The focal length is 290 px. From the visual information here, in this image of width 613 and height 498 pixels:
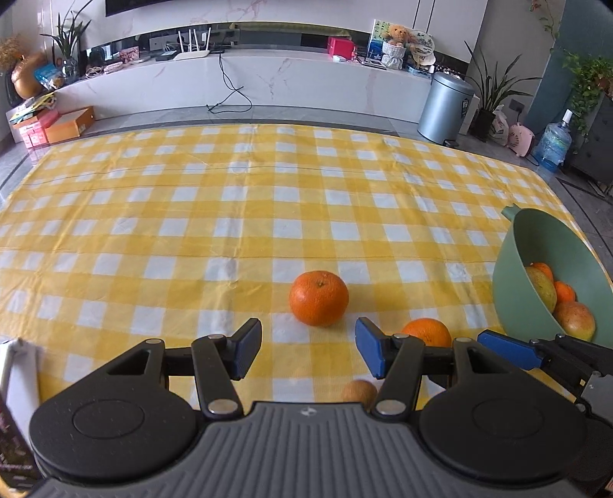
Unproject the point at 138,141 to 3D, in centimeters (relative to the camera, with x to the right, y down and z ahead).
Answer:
(-29.0, -19.7, 40.1)

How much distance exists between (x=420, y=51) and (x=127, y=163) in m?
1.820

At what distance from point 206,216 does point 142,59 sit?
176.8 cm

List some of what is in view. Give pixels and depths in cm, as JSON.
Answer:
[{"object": "yellow-and-white check tablecloth", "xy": [192, 215], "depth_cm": 30.1}]

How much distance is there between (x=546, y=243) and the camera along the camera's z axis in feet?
0.920

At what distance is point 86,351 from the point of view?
18.5cm

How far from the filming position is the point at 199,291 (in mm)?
242

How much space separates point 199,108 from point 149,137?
1.246 m

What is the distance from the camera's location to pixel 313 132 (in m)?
0.455

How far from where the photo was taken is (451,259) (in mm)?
302

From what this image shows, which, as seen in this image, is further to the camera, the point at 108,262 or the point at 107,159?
the point at 107,159

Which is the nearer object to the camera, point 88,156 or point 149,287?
point 149,287

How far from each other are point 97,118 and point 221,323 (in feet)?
6.394

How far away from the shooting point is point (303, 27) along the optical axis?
1.333m

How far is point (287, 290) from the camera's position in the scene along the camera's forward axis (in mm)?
255

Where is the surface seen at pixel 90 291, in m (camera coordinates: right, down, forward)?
(-0.215, 0.035, 0.222)

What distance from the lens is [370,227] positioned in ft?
1.047

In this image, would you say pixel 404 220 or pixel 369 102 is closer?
pixel 404 220
